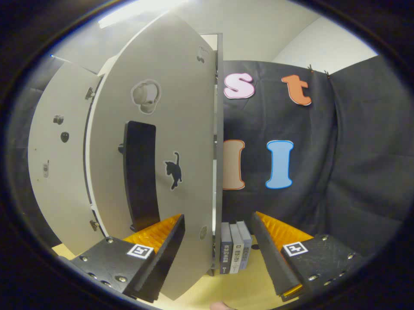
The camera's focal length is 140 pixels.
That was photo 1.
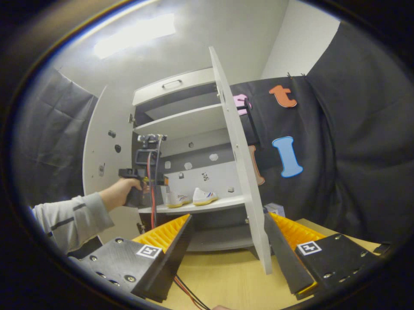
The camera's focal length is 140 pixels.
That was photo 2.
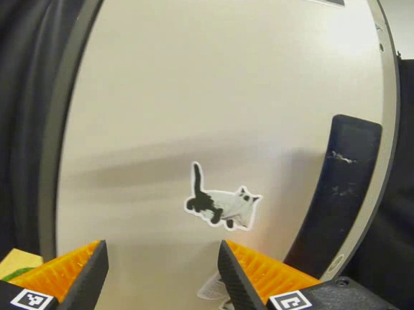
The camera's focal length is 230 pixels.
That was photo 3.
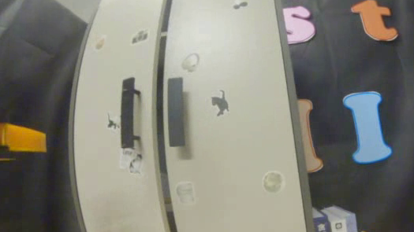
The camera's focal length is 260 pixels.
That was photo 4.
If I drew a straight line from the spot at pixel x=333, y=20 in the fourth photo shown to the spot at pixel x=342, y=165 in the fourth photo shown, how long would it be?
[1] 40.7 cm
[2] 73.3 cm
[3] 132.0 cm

[2] 73.3 cm

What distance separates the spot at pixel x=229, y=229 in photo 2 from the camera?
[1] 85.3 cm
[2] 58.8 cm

[2] 58.8 cm

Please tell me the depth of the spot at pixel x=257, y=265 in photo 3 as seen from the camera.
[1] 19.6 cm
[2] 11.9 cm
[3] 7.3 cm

[2] 11.9 cm

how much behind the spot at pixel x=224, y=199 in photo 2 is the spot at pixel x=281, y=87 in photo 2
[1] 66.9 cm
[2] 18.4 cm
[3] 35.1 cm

[3] 35.1 cm

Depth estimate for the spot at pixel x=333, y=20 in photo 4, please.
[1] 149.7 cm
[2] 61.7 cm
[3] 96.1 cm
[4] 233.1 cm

[3] 96.1 cm

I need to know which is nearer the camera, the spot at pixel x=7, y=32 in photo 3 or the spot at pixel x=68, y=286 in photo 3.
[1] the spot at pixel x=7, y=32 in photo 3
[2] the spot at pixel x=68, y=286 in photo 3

[2] the spot at pixel x=68, y=286 in photo 3

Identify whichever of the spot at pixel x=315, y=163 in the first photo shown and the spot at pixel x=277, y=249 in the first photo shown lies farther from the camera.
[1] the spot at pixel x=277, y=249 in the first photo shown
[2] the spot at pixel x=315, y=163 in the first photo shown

[2] the spot at pixel x=315, y=163 in the first photo shown

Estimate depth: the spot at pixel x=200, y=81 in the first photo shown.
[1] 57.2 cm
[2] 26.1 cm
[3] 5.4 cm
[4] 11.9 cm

[2] 26.1 cm

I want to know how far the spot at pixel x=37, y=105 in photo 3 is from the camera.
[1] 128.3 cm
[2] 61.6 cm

[2] 61.6 cm

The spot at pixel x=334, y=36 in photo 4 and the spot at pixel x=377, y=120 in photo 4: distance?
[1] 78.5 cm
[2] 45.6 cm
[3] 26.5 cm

[2] 45.6 cm

